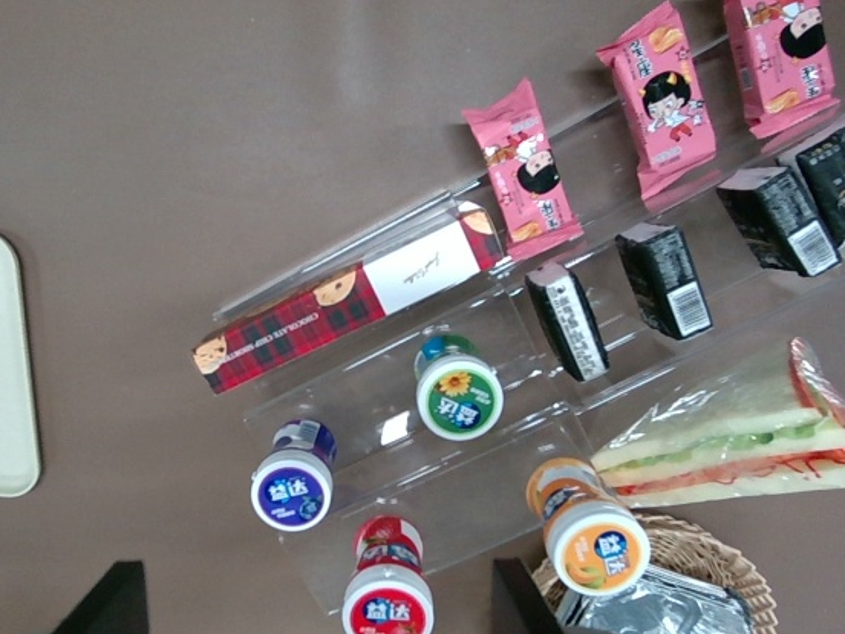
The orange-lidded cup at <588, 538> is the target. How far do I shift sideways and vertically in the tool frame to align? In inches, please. It's 5.4 in right and 2.7 in down.
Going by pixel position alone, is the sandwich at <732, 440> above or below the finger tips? In the image, the sandwich at <732, 440> is above the finger tips.
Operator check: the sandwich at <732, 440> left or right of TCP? The sandwich at <732, 440>? right.
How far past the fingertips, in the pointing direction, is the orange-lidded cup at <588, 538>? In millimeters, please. That'd be 171 mm.
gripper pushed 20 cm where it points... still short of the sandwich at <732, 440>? nope
